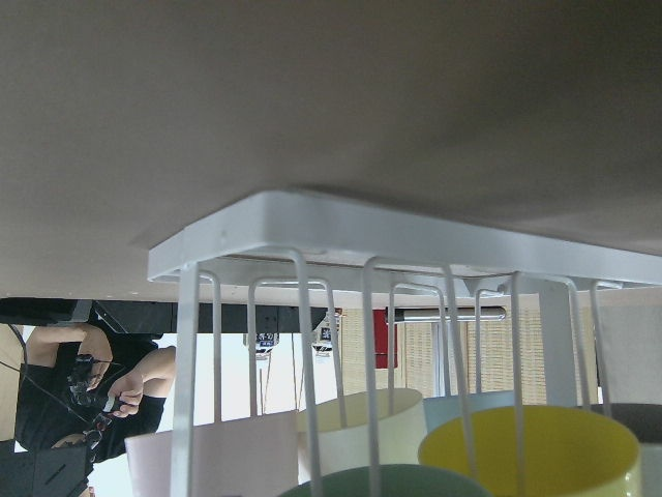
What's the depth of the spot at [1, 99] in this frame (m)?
approximately 0.075 m
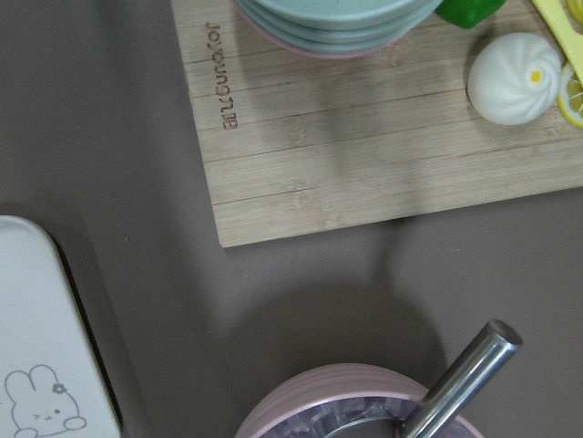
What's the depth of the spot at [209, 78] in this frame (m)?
approximately 0.289 m
